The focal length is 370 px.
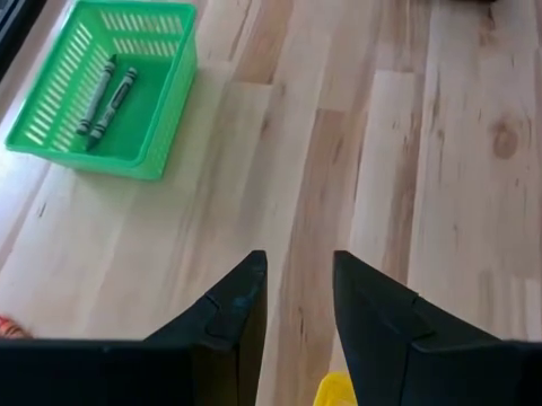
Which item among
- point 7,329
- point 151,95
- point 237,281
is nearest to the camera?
point 237,281

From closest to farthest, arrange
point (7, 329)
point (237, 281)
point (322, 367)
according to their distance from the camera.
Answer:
point (237, 281), point (322, 367), point (7, 329)

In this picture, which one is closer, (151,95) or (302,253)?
(302,253)

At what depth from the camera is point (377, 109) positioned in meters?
0.313

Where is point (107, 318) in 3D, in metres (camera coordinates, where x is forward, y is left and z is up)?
(0.270, 0.121, -0.086)

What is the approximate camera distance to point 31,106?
0.283 m

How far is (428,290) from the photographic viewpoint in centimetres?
25.5

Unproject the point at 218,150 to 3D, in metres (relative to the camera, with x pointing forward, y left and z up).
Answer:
(0.313, 0.045, 0.045)

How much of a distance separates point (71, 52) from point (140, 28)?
0.062 metres

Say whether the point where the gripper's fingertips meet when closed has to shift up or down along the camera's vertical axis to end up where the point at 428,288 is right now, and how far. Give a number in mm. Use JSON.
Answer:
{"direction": "down", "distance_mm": 40}

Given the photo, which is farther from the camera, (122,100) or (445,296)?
(122,100)

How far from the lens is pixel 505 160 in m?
0.284

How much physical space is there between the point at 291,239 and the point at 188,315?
8.43 inches

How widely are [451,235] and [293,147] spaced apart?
0.139 metres

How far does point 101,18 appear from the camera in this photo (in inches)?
12.68

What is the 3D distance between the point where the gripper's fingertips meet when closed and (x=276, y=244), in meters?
0.169

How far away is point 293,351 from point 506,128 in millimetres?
244

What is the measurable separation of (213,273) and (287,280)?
0.182ft

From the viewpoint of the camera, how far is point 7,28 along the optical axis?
36.9 centimetres

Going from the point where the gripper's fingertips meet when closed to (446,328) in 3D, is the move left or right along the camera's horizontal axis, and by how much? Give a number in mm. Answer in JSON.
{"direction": "right", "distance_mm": 20}

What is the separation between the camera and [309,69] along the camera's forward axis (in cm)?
33.5

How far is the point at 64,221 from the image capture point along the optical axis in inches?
11.89

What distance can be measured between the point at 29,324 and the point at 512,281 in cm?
35.3

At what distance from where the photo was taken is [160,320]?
266 millimetres

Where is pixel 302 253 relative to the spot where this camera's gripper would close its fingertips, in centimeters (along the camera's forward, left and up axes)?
(16.4, -1.3, -1.8)

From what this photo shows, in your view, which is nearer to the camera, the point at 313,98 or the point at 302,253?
the point at 302,253

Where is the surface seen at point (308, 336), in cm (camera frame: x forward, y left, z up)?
(25.2, -2.6, -9.2)
